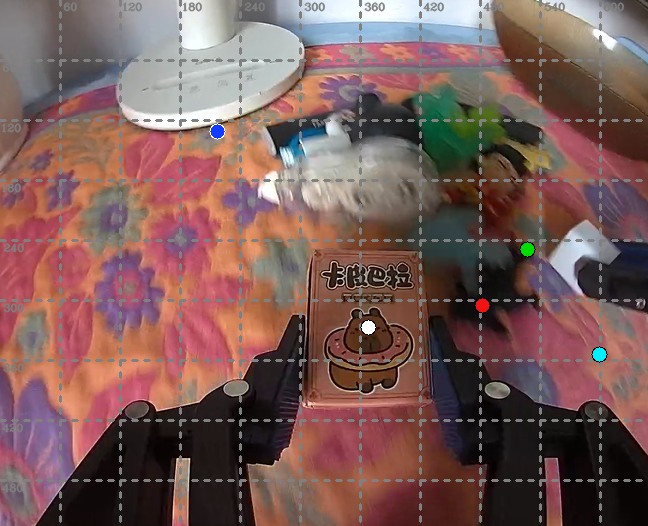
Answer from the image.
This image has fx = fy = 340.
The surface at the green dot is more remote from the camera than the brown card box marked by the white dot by 2.1 inches.
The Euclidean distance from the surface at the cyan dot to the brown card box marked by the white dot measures 5.1 inches.
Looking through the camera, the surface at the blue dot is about 7.8 inches away.
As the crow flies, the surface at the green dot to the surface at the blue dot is 7.8 inches.
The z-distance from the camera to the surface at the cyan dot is 5.0 inches.
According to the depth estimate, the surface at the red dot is 5.6 inches from the camera.
